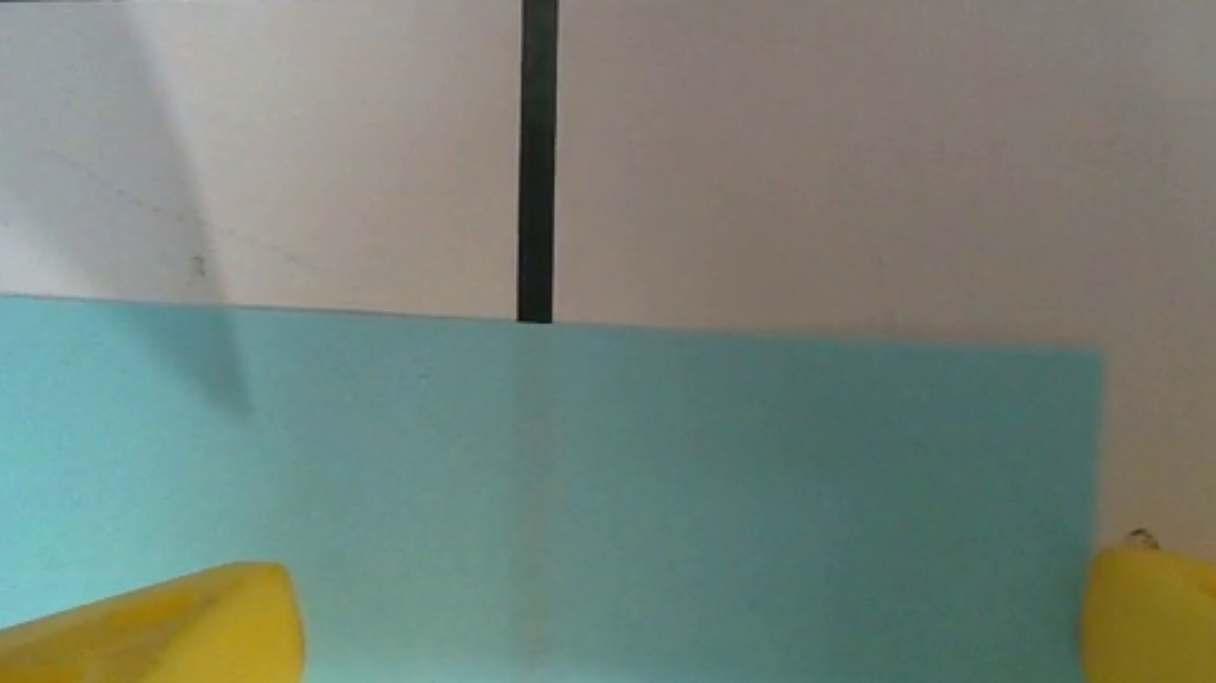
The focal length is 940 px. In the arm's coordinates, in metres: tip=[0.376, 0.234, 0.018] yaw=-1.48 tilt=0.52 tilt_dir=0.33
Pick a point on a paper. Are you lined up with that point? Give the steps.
Paper: at (665, 493)
Spot straight below the gripper: (691, 589)
Error right in the image ≈ -0.003 m
Error up in the image ≈ 0.010 m
Image right, in the arm's axes = (cos(yaw), sin(yaw)) = (cos(-1.48), sin(-1.48)) = (0.091, -0.996)
Image up, in the arm's axes = (-sin(yaw), cos(yaw)) = (0.996, 0.091)
Move = error right × image right + error up × image up = -0.003 × (0.091, -0.996) + 0.010 × (0.996, 0.091) = (0.010, 0.004) m
Target = tip + move = (0.376, 0.234) + (0.010, 0.004) = (0.386, 0.238) m
Distance to move = √(0.010² + 0.004²) = 0.011 m
Lined up (within 0.02 m)? 0.011 < 0.02, so yes
